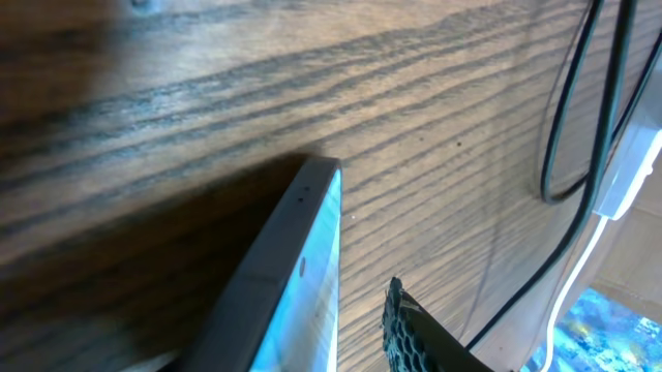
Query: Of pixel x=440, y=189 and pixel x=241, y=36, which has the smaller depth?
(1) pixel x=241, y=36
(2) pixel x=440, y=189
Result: (1) pixel x=241, y=36
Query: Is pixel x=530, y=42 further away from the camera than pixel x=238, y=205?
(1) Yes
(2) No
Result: (1) Yes
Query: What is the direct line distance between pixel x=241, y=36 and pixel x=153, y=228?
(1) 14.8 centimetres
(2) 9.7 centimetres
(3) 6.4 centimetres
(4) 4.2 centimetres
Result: (4) 4.2 centimetres
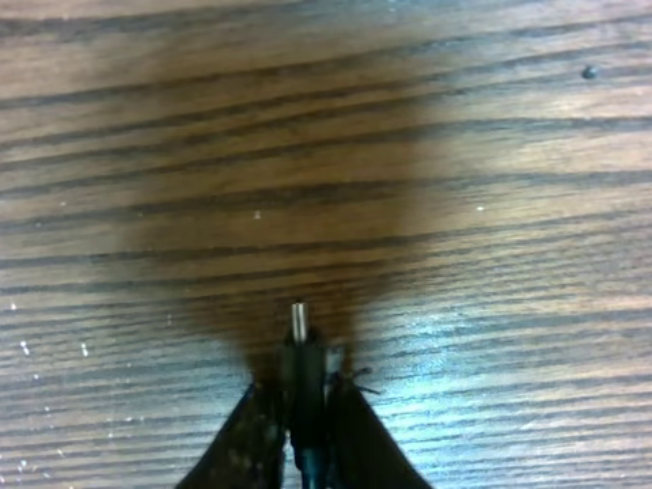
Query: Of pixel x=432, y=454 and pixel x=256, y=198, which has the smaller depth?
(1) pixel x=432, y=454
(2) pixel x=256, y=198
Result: (2) pixel x=256, y=198
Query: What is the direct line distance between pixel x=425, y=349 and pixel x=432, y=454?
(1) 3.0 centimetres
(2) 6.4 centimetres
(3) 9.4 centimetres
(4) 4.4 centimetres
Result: (1) 3.0 centimetres
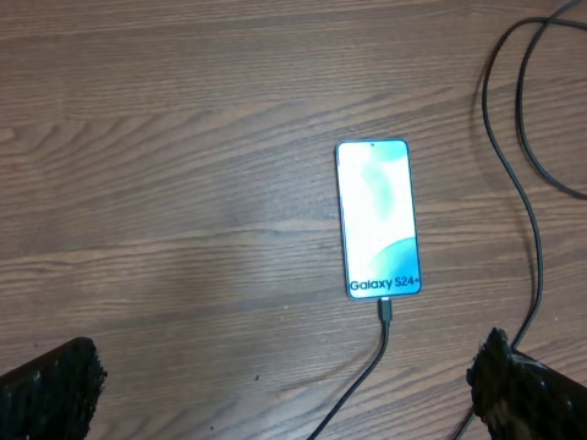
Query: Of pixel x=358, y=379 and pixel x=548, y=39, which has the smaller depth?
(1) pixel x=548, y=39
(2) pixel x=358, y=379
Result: (2) pixel x=358, y=379
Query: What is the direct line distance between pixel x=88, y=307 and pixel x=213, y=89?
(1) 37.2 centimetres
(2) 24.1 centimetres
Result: (2) 24.1 centimetres
